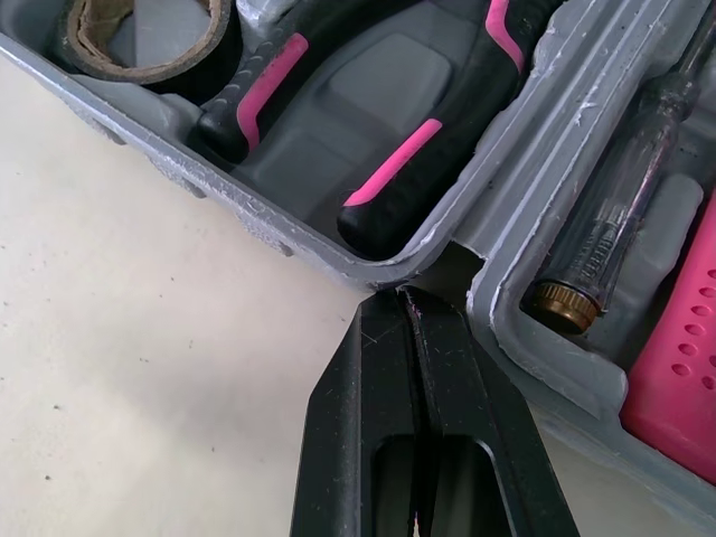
The depth at the point at (x=699, y=278) is 0.090 m.
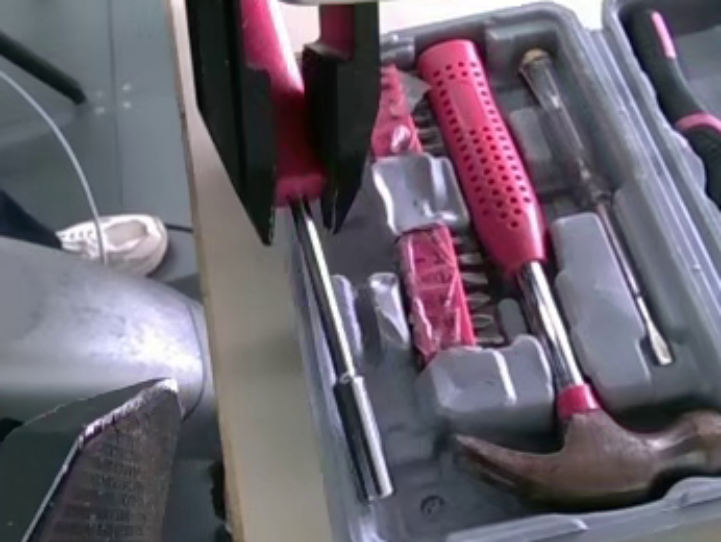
The depth at the point at (x=597, y=465) is 0.210 m.
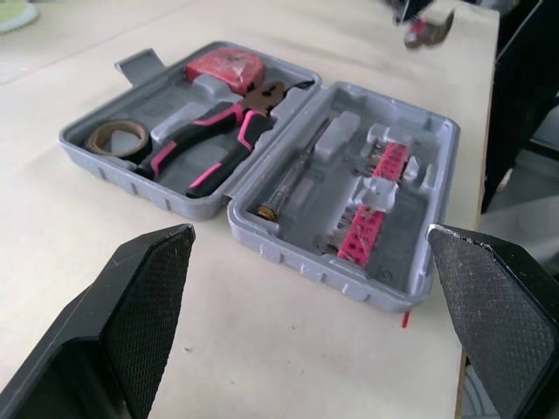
The depth at the point at (x=300, y=303) is 0.188 m.
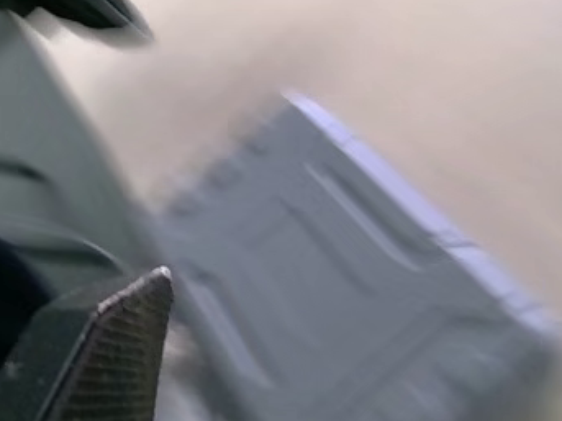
The depth at the point at (x=387, y=177) is 0.274 m.
